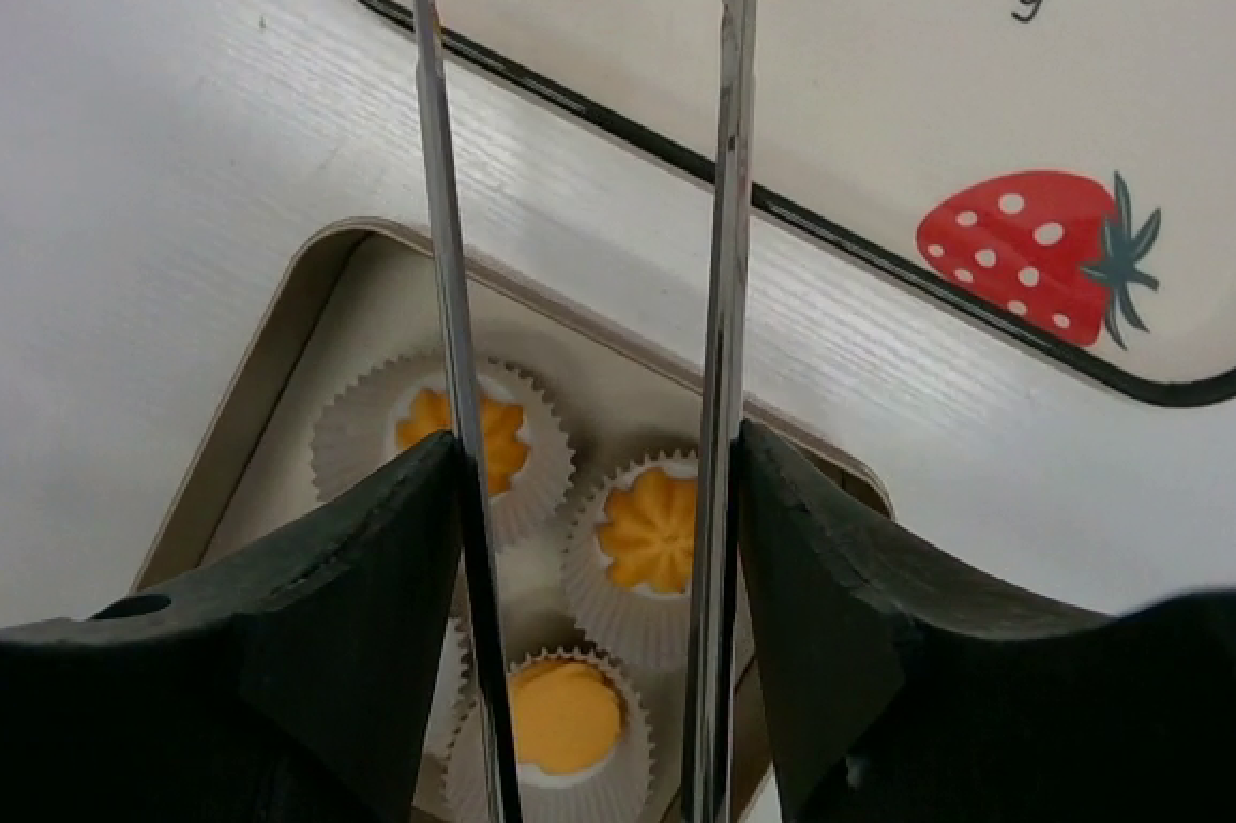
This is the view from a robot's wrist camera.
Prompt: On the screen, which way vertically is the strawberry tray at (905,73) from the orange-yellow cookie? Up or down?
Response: Up.

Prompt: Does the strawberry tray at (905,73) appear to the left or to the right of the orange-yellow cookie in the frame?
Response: Right.

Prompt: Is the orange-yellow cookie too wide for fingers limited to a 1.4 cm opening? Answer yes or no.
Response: Yes.

